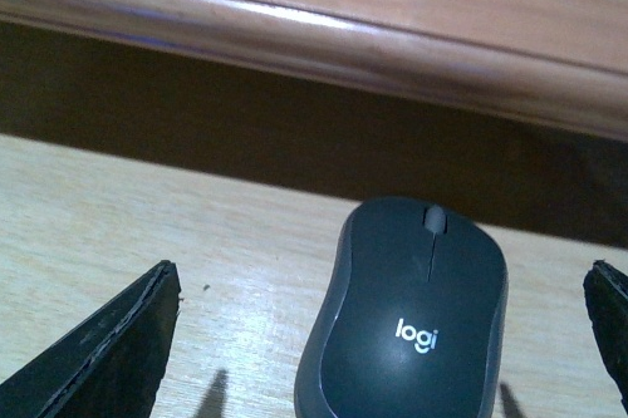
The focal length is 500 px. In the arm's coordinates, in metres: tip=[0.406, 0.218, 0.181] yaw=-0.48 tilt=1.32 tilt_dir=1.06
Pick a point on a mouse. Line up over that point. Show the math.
Mouse: pixel (406, 344)
Spot straight below the gripper: (348, 372)
Gap right in the image ≈ 0.015 m
Gap up in the image ≈ 0.007 m
Image right, in the arm's axes = (cos(yaw), sin(yaw)) = (cos(-0.48), sin(-0.48)) = (0.887, -0.462)
Image up, in the arm's axes = (-sin(yaw), cos(yaw)) = (0.462, 0.887)
Move = gap right * image right + gap up * image up = 0.015 * (0.887, -0.462) + 0.007 * (0.462, 0.887) = (0.017, -0.001) m
Goal = tip + move = (0.406, 0.218) + (0.017, -0.001) = (0.423, 0.217) m
Distance to move = sqrt(0.017^2 + (-0.001)^2) = 0.017 m
Lined up before the move (within 0.02 m)? 0.017 < 0.02, so yes
